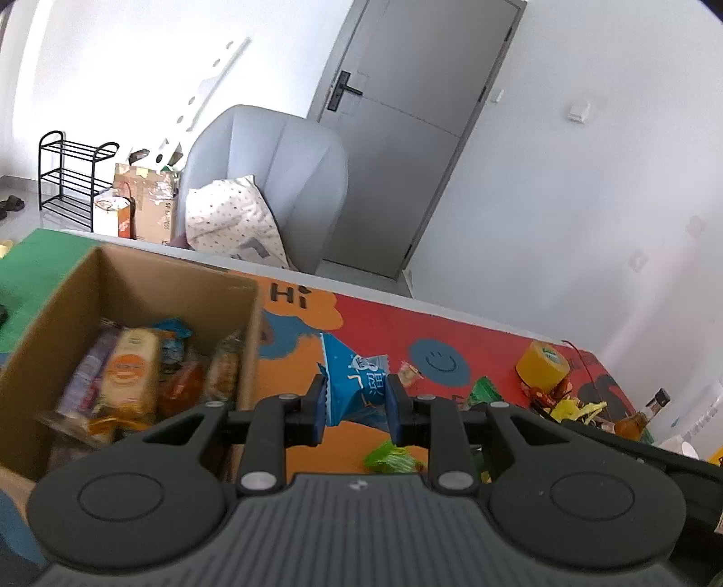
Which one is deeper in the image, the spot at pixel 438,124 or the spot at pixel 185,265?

The more distant is the spot at pixel 438,124.

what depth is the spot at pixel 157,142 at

1.37 meters from the camera.

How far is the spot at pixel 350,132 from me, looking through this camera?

Approximately 1.64 meters.

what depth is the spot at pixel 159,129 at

It's 1.34 meters away.

